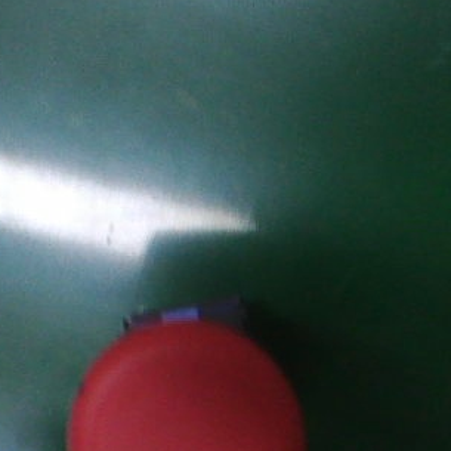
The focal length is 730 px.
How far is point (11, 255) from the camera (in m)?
0.192
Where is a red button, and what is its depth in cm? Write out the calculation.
Location: (188, 431)
Opposite edges: (68, 442), (303, 442)
Span in pixels = 303 - 68 = 235 px
Physical span ≈ 4.0 cm
Depth = focal length * physical span / span in pixels = 730 * 4.0 / 235 = 12.4 cm
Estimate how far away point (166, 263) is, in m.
0.188
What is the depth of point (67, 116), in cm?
18.7
